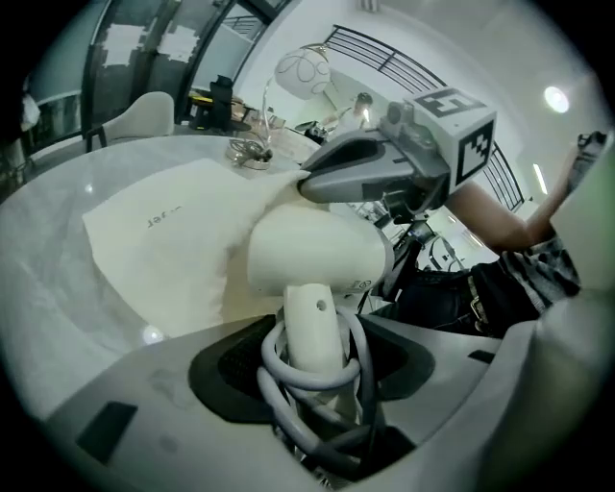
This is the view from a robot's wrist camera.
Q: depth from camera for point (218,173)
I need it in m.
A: 0.221 m
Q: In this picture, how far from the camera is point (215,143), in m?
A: 0.372 m
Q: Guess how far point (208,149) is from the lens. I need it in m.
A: 0.328 m
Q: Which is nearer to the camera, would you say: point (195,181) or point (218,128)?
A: Point (195,181)
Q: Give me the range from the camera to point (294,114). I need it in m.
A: 3.238 m
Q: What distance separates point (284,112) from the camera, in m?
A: 2.973 m
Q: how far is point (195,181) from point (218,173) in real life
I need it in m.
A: 0.046 m
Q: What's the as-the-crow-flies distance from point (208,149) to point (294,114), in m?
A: 4.466 m
